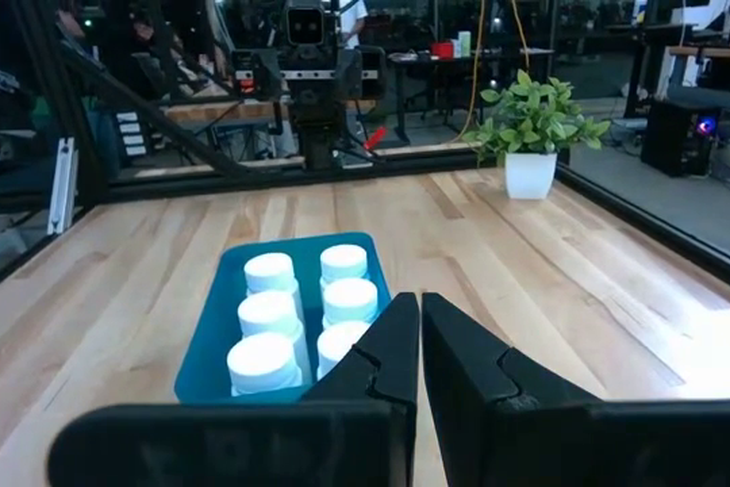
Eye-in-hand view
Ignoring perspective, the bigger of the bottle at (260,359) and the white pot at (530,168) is the white pot.
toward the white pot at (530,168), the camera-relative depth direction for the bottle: farther
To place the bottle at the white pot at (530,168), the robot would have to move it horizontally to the right in the image.
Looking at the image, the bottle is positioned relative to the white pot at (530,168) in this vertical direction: down.
